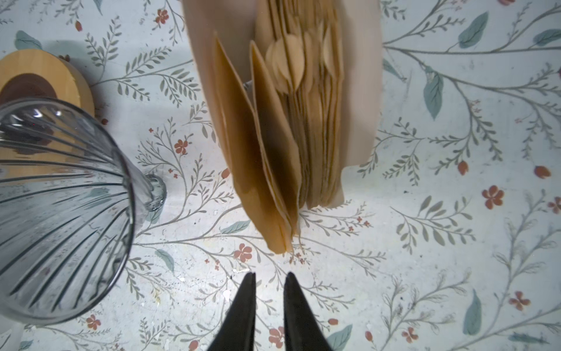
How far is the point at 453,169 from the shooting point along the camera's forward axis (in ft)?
0.53

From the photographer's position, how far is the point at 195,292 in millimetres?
181

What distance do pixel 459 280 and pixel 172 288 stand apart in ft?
0.81

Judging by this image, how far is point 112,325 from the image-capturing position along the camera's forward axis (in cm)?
19.0

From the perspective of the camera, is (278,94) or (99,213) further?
(99,213)

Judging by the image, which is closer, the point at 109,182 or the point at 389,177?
the point at 389,177

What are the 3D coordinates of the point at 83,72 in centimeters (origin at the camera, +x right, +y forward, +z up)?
(-18.2, 19.0, 8.9)

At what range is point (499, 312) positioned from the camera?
6.21 inches

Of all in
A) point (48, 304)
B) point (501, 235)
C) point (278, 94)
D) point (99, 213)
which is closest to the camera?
point (278, 94)

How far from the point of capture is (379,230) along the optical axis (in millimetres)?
166

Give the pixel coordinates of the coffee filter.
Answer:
[267,182]

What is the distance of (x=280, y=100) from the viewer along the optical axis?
0.259 feet

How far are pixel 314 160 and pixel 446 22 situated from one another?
17.3cm

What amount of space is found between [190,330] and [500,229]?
276mm

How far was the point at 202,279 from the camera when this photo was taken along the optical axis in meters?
0.18

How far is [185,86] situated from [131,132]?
0.216 ft

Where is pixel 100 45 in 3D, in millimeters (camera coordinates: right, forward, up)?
(-163, 188, 112)

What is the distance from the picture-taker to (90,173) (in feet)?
0.62
